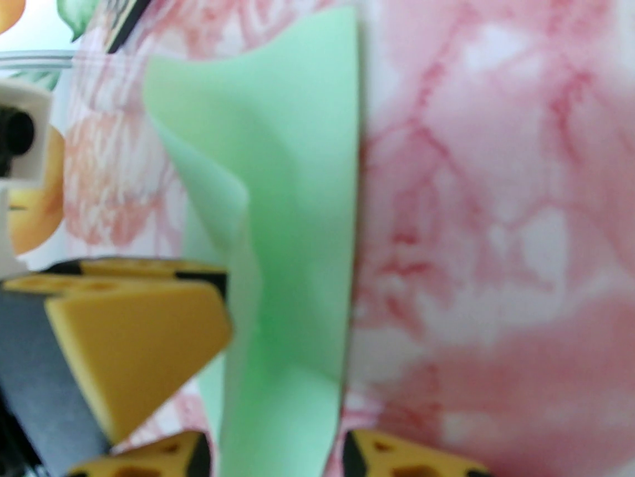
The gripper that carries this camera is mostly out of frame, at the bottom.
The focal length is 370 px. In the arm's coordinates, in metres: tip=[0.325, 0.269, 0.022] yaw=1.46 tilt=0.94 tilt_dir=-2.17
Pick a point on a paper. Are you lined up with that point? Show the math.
Paper: pixel (257, 131)
Where the gripper would land if lowered straight down: (340, 430)
Offset right in the image ≈ -0.031 m
Offset up in the image ≈ 0.092 m
Image right, in the arm's axes = (cos(yaw), sin(yaw)) = (cos(1.46), sin(1.46)) = (0.111, 0.994)
Image up, in the arm's axes = (-sin(yaw), cos(yaw)) = (-0.994, 0.111)
Move = offset right * image right + offset up * image up = -0.031 * (0.111, 0.994) + 0.092 * (-0.994, 0.111) = (-0.095, -0.021) m
Goal = tip + move = (0.325, 0.269) + (-0.095, -0.021) = (0.230, 0.248) m
Length of the move = sqrt((-0.095)^2 + (-0.021)^2) = 0.097 m
Lined up (within 0.02 m)? 0.097 >= 0.02, so no
